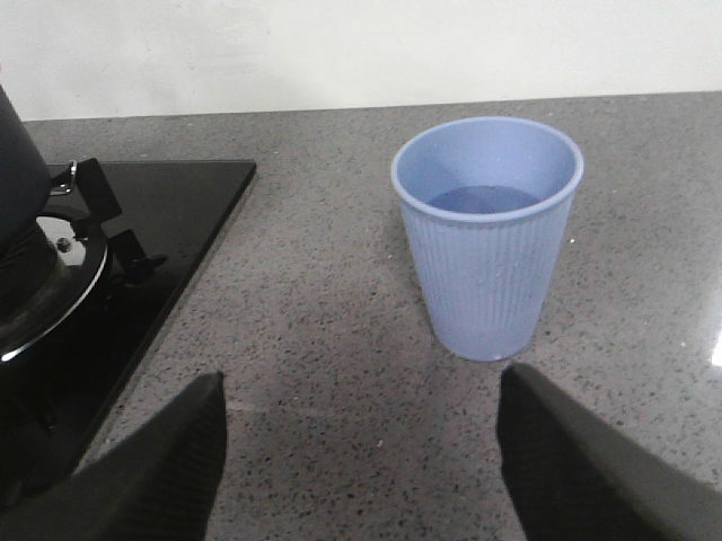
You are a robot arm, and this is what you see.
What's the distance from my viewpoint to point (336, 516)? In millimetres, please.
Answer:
244 millimetres
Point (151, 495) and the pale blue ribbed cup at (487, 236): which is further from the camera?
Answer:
the pale blue ribbed cup at (487, 236)
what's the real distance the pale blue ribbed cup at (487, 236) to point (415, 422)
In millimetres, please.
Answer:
106 millimetres
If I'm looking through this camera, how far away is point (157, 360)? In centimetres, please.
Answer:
32.8 centimetres
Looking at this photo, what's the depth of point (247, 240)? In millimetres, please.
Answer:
405 millimetres
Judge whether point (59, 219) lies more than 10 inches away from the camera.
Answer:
yep
